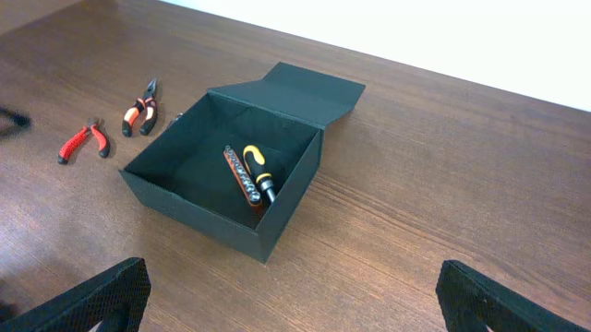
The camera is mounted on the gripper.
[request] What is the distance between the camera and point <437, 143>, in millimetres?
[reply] Roughly 518 millimetres from the viewpoint.
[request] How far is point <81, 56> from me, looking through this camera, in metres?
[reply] Roughly 0.696 metres from the viewpoint.
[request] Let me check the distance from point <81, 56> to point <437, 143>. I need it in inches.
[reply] That's roughly 31.4 inches.
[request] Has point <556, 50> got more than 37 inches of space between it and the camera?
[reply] No.
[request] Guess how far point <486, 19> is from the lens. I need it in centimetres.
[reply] Roughly 56.0 centimetres.
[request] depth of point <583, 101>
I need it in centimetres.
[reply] Approximately 57.4 centimetres.
